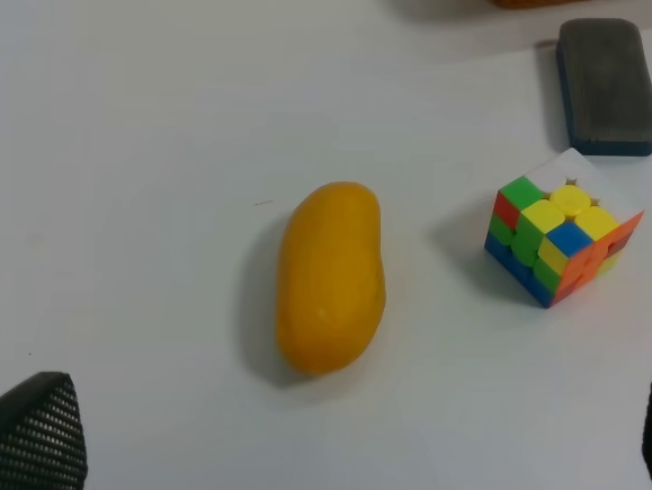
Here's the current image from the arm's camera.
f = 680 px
Would you say the mango at (329, 275) sits under 200 mm away from the camera? True or false?
=> false
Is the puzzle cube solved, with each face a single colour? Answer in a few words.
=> No, its colours are mixed up.
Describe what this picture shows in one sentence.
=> A yellow-orange mango-like object lies on a pale surface between dark gripper fingers, with a twisted puzzle cube, a dark rounded block and the edge of an orange-brown object nearby.
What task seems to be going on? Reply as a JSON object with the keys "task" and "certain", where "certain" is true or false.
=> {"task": "possibly reaching to pick up the yellow-orange mango-like object", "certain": false}
What's the distance from my viewpoint to the spot at pixel (38, 166)? [mm] Just the number.
=> 414
At what distance from the camera does the spot at pixel (229, 260) appear? [mm] Just the number.
=> 371
